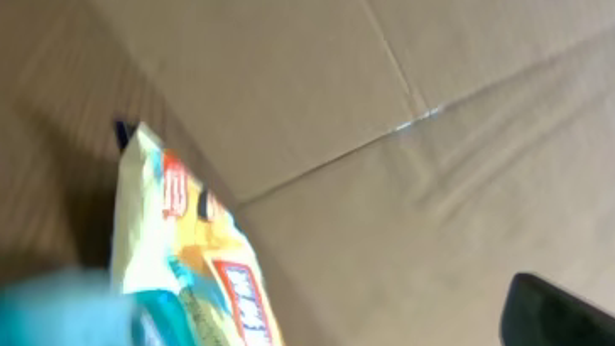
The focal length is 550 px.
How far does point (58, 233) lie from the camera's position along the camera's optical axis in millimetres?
221

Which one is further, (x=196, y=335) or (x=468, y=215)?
(x=468, y=215)

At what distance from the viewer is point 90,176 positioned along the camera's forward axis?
268mm

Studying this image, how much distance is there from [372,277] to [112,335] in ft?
1.27

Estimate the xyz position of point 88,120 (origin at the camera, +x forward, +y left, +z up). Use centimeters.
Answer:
(29.4, 12.3, 2.9)

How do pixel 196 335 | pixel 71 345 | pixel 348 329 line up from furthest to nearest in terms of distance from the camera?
pixel 348 329 > pixel 196 335 > pixel 71 345

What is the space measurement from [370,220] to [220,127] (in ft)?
0.53

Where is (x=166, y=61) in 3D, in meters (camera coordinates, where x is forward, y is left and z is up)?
(0.387, 0.103, 0.081)

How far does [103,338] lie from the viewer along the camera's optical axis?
16.9 centimetres

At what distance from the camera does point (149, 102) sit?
14.96 inches

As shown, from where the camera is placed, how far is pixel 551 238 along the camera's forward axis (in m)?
0.54

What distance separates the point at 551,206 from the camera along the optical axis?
20.32 inches

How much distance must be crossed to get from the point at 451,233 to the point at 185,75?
0.916ft

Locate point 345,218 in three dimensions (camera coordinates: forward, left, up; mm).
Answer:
(494, -30, -39)

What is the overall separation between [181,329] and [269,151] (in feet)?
0.79

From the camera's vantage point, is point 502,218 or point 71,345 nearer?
point 71,345

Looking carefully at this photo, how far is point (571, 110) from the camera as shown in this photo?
1.514ft

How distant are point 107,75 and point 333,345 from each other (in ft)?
1.15

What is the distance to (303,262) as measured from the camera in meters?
0.52

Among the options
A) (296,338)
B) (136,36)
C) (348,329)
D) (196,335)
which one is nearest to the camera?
(196,335)

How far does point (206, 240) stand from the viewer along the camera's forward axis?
255 millimetres

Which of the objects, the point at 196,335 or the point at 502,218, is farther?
the point at 502,218

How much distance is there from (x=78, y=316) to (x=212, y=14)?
0.846 feet
